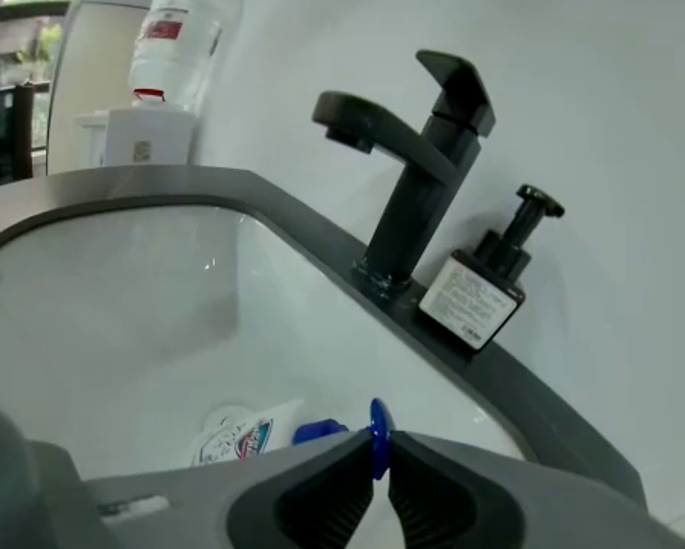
1. Which lies at a shorter distance from the camera: the spot at pixel (301, 278) or the spot at pixel (314, 138)?
the spot at pixel (301, 278)
2. Which lies at a shorter distance from the camera: the spot at pixel (186, 316) or the spot at pixel (290, 111)?
the spot at pixel (186, 316)
3. Which lies at a shorter distance from the camera: the spot at pixel (239, 236) or the spot at pixel (319, 198)?
the spot at pixel (239, 236)
4. How far is the spot at pixel (319, 198) located from the spot at pixel (314, 138)?
roughly 0.098 meters
5. The spot at pixel (290, 111) from the spot at pixel (301, 278), distance?
roughly 0.339 meters
